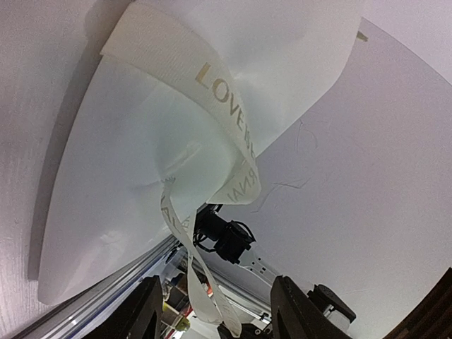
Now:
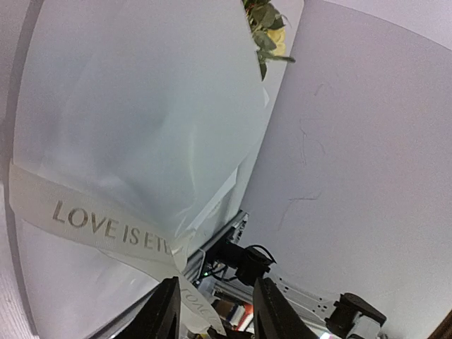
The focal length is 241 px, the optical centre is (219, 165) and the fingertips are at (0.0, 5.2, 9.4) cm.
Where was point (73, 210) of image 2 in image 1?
[219, 80]
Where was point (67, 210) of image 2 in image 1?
[213, 76]
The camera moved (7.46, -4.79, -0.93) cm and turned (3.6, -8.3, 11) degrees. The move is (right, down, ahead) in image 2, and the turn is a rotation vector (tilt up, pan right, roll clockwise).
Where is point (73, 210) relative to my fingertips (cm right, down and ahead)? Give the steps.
Same point in image 1: (219, 80)
Lens distortion: too large to triangulate
Estimated depth ≈ 9.6 cm
Right of the camera ≈ -6.8 cm
Down from the camera ≈ 2.1 cm
From the fingertips = (right, down, depth) - fingertips = (-6.8, 2.1, 9.6) - (0.0, 5.2, 9.4) = (-6.8, -3.1, 0.2) cm
Is that point where the fingertips would close? no
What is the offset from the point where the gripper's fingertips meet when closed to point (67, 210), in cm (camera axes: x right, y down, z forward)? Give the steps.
Same point in image 1: (213, 76)
Lens distortion: too large to triangulate
Estimated depth ≈ 9.5 cm
Right of the camera ≈ -7.0 cm
Down from the camera ≈ 2.1 cm
From the fingertips = (right, down, depth) - fingertips = (-7.0, 2.1, 9.5) - (0.0, 5.2, 9.4) = (-7.0, -3.1, 0.1) cm
Is that point where the fingertips would close? no
